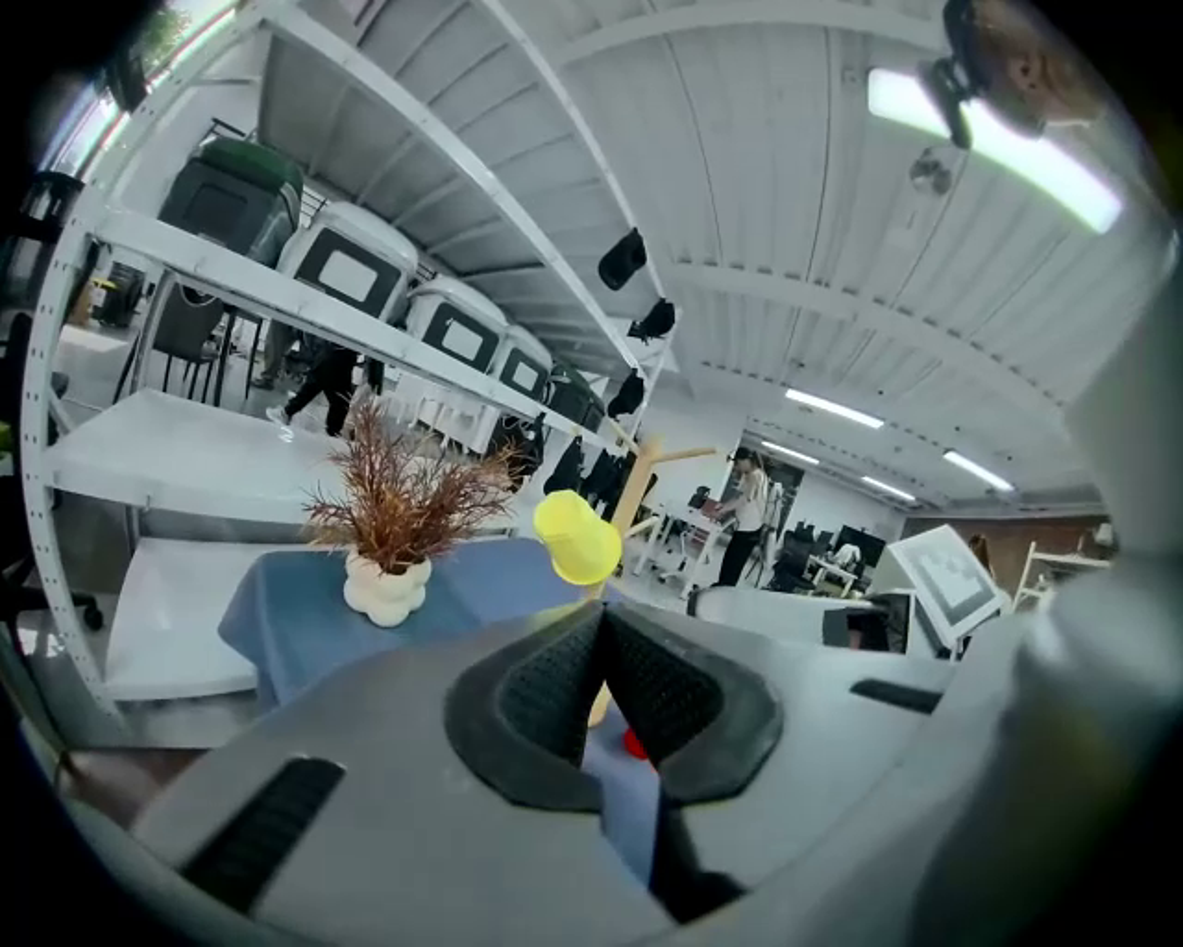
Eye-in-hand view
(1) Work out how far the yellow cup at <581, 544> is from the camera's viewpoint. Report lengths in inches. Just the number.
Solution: 8.8
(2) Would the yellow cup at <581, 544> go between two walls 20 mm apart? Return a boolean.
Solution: False
